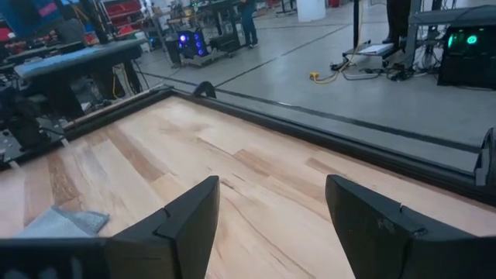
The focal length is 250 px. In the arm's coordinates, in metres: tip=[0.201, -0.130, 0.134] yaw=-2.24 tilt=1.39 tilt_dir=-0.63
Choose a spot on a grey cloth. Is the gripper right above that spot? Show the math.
Grey cloth: at (59, 224)
Going straight down, the gripper lands: below the image
Gap right in the image ~ -0.306 m
Gap up in the image ~ 0.150 m
Image right, in the arm's axes = (cos(yaw), sin(yaw)) = (cos(-2.24), sin(-2.24)) = (-0.620, -0.784)
Image up, in the arm's axes = (-sin(yaw), cos(yaw)) = (0.784, -0.620)
Move = gap right * image right + gap up * image up = -0.306 * (-0.620, -0.784) + 0.150 * (0.784, -0.620) = (0.307, 0.147) m
Target = tip + move = (0.201, -0.130) + (0.307, 0.147) = (0.508, 0.017) m
Distance to move = sqrt(0.307**2 + 0.147**2) = 0.340 m
Lined up (within 0.02 m)? 0.340 >= 0.02, so no
